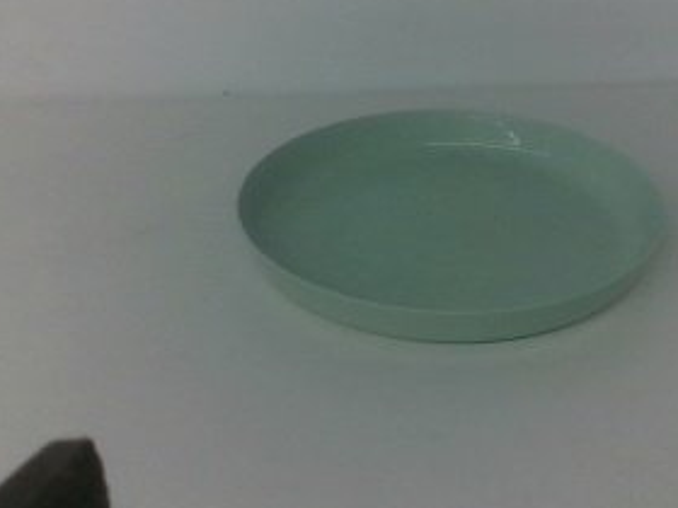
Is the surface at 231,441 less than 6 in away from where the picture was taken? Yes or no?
no

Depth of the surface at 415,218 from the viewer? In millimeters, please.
approximately 493 mm

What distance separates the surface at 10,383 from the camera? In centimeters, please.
approximately 39.8 cm

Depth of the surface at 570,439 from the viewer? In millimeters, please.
approximately 360 mm

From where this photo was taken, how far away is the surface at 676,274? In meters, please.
approximately 0.447 m

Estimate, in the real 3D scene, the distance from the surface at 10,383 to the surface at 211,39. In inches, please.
approximately 11.0 in

